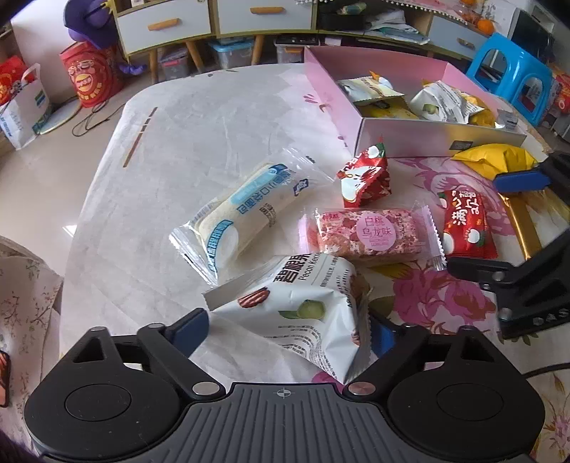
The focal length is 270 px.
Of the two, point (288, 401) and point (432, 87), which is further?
point (432, 87)

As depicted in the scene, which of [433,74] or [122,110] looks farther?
[122,110]

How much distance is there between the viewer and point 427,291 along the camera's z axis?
0.554ft

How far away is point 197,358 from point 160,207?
0.126m

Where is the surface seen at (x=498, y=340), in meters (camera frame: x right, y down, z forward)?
(0.164, 0.072, 0.146)

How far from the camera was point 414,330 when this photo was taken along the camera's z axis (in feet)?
0.295

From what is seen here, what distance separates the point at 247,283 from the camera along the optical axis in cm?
12.1

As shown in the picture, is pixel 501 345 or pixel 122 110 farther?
pixel 122 110

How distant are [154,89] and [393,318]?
41.2 cm

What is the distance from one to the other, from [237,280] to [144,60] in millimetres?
1252

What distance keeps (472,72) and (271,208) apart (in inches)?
54.69

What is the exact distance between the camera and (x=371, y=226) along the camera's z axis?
6.50 inches

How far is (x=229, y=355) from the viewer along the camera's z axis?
147 millimetres

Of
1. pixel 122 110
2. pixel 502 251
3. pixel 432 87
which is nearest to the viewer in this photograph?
pixel 502 251

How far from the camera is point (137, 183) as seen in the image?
21.6cm

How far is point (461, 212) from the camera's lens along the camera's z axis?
0.172 metres

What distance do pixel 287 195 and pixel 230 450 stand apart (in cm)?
16.7

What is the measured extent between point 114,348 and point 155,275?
109 mm

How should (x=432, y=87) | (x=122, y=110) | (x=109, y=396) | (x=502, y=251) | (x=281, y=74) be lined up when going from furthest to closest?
(x=122, y=110), (x=281, y=74), (x=432, y=87), (x=502, y=251), (x=109, y=396)

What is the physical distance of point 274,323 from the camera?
0.385ft

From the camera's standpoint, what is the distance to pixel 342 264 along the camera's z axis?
5.12 inches

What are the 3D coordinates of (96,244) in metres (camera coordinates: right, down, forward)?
(-0.162, -0.002, 0.186)

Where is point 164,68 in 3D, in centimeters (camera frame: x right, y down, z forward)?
(-52.5, -77.6, 87.9)
